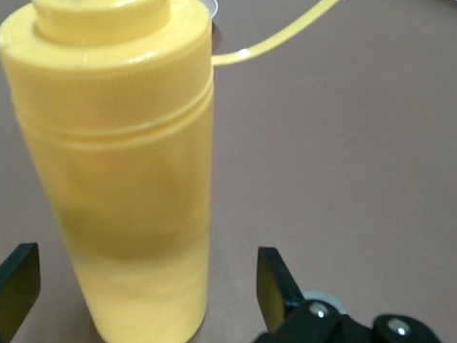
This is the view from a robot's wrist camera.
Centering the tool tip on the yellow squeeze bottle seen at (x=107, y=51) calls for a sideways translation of 0.5 cm to the left.
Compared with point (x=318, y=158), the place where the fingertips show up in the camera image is lower.
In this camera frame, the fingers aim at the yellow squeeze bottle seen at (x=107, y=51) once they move up.
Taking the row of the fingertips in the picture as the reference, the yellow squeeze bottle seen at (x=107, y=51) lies above it.
